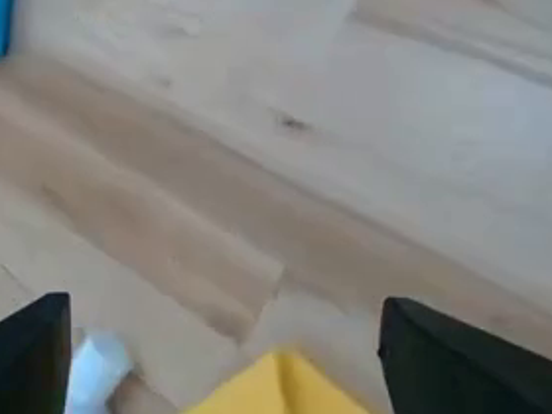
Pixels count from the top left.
distance from camera to the point at (219, 235): 0.312 m
the point at (525, 403) camera depth: 0.074 m
camera proximity the point at (493, 383) vs the point at (276, 162): The point at (493, 383)
distance between the point at (276, 162) and the point at (493, 383): 0.232 m
the point at (271, 14) z-depth: 0.315 m
depth to the point at (448, 194): 0.278 m
real distance the point at (271, 14) to the point at (525, 403): 0.269 m
the point at (259, 245) distance from lens: 0.305 m
